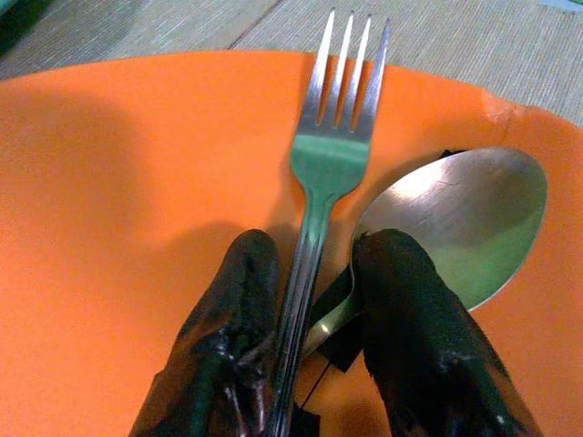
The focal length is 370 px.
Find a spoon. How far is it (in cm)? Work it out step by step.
Pixel: (472, 205)
Endpoints: (403, 177), (529, 250)
Size in pixels = sqrt((529 - 403)^2 + (250 - 177)^2) = 146 px
Real size ≈ 3.8 cm
Distance from the camera = focal length * real size / size in pixels = 370 * 3.8 / 146 = 9.6 cm
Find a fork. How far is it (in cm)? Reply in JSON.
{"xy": [331, 149], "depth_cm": 11.5}
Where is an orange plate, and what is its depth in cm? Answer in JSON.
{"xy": [138, 163], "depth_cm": 11.3}
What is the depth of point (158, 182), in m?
0.11
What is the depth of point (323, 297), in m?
0.10
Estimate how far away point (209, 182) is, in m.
0.11
